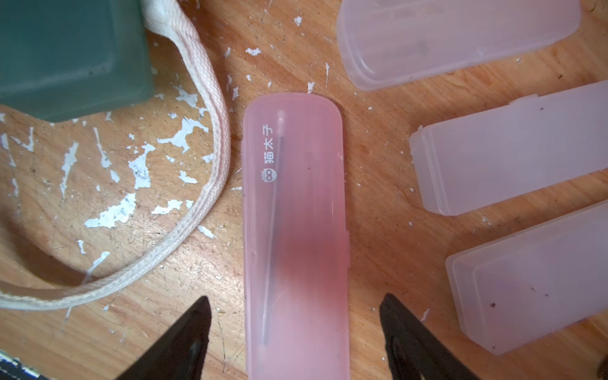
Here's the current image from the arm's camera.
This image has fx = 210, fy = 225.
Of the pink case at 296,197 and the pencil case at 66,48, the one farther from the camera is the pink case.
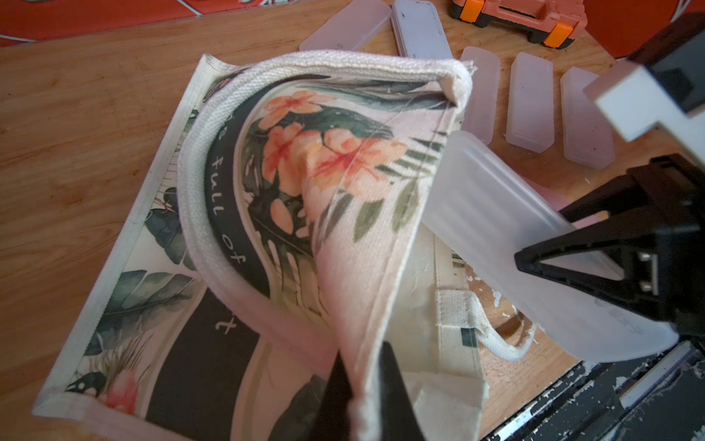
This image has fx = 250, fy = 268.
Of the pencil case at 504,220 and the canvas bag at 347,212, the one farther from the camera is the pencil case.
